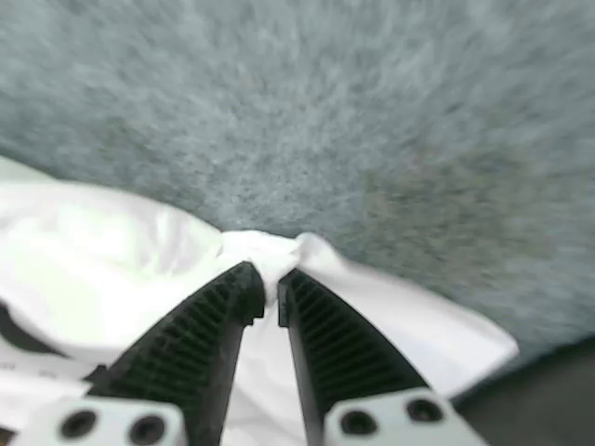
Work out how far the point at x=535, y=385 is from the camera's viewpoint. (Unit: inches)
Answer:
5.4 inches
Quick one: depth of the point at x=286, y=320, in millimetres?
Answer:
118 millimetres
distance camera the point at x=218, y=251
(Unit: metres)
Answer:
0.128 metres
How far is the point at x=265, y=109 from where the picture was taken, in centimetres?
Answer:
9.9 centimetres
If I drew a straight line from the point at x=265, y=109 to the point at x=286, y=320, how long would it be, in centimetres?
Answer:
5.8 centimetres
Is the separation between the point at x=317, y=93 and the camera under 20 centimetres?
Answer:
Yes
